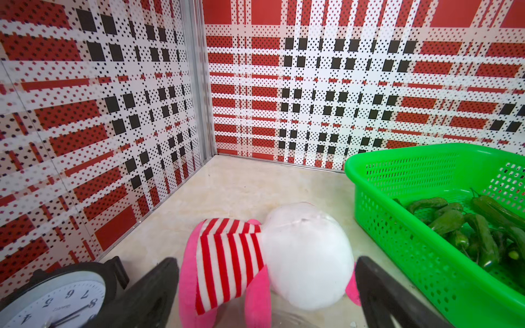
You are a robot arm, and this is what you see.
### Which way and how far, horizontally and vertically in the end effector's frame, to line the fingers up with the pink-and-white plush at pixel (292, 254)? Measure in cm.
right 2.9 cm and down 7.3 cm

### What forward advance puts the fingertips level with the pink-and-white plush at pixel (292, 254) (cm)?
6.3 cm

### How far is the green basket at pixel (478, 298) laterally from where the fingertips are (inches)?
right 7.6 in

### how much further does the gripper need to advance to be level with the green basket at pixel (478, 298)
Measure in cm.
3.2 cm

